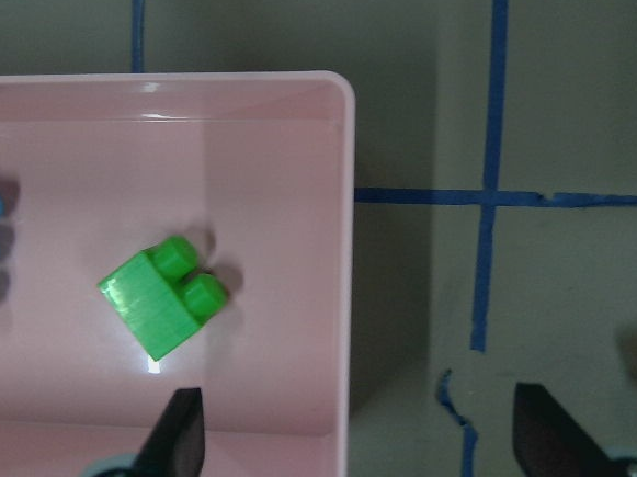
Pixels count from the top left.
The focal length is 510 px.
(1) Give me the fingertip distance to the green block.
Solution: The gap from the gripper tips to the green block is around 19.8 cm.
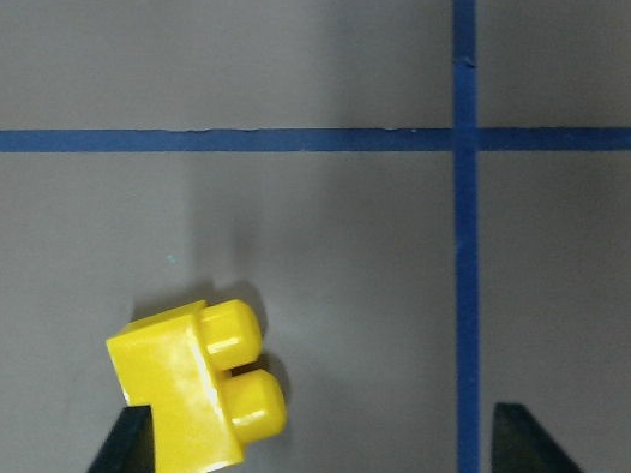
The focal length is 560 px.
(2) Give me the fingertip distance to the yellow block.
Solution: The gap from the gripper tips to the yellow block is around 7.9 cm.
